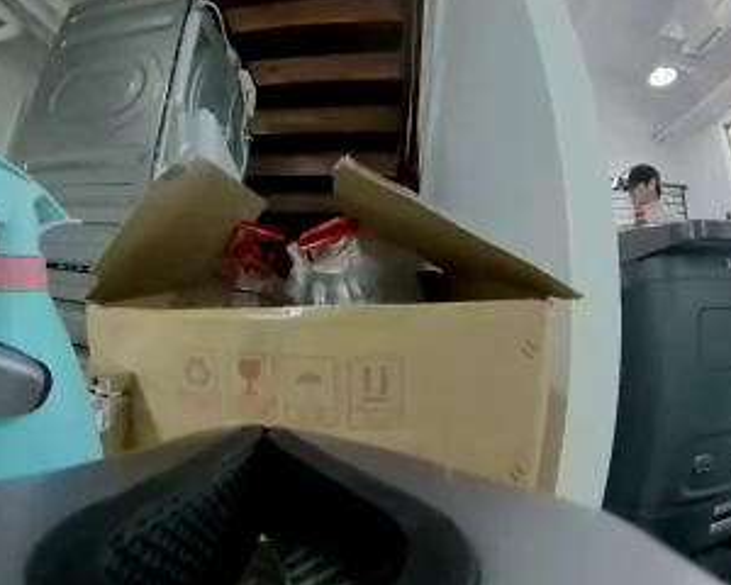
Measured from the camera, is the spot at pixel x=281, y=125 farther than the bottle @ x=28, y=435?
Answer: Yes.
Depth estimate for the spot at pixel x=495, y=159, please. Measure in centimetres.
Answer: Approximately 93.8 centimetres.
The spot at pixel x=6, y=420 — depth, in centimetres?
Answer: Approximately 9.8 centimetres.
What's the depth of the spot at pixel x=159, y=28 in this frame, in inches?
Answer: Approximately 26.7 inches.
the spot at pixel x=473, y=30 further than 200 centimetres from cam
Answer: No.
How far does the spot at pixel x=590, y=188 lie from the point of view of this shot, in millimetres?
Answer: Approximately 604 millimetres.
